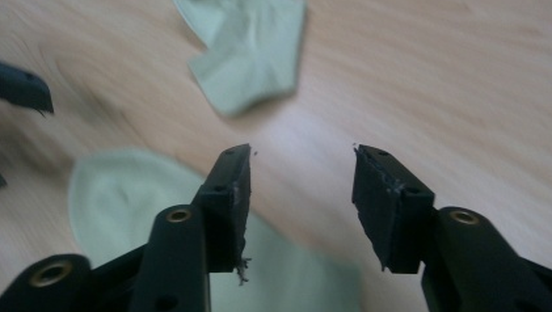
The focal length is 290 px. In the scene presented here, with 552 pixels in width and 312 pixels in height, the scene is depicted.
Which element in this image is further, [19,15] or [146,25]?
[19,15]

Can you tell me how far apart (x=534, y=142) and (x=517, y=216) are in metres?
0.052

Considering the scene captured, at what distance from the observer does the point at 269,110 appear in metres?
0.194

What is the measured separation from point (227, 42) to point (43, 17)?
185 mm

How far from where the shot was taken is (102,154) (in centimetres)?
18.9

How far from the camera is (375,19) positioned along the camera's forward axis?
0.224 meters

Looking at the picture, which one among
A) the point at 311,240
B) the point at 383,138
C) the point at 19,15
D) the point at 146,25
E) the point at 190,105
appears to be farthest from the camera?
the point at 19,15

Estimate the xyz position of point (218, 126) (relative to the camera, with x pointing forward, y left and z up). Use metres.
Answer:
(0.192, 0.039, 0.020)

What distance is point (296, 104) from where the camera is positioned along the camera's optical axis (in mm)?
194

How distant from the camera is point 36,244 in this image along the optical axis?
0.545 feet

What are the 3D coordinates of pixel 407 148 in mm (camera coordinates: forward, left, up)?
(174, -80, 4)

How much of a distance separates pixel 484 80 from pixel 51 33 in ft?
1.140

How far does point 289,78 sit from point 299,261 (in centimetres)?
11.6

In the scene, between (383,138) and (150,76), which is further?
(150,76)

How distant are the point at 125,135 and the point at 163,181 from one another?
0.048 meters

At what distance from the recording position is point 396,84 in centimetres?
19.6

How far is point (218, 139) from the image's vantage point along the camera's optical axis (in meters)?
0.187

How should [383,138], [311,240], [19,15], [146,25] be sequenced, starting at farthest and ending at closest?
[19,15] > [146,25] > [383,138] > [311,240]

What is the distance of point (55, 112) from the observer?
209 millimetres

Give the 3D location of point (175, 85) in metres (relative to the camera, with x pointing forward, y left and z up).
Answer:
(0.210, 0.075, 0.052)

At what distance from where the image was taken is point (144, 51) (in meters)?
0.228

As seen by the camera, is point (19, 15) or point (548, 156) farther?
point (19, 15)

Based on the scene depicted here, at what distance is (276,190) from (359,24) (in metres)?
0.151
